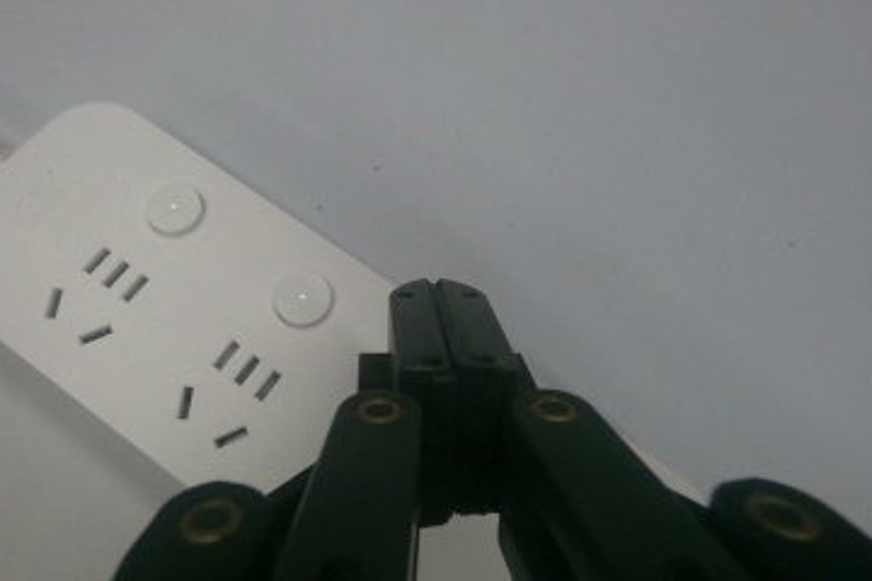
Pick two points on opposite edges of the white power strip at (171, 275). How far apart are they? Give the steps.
Real span ≈ 6.5 cm
Edges: (83, 403), (236, 182)
Span in the image = sqrt((236 - 83)^2 + (403 - 182)^2) = 269 px
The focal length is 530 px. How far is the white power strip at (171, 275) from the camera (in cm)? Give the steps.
Distance = focal length * real span / span in the image = 530 * 6.5 / 269 = 12.8 cm
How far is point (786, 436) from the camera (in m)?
0.159
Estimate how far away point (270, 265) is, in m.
0.132
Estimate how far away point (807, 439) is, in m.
0.159
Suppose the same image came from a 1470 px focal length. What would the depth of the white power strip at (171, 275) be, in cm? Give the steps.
Distance = focal length * real span / span in the image = 1470 * 6.5 / 269 = 35.5 cm
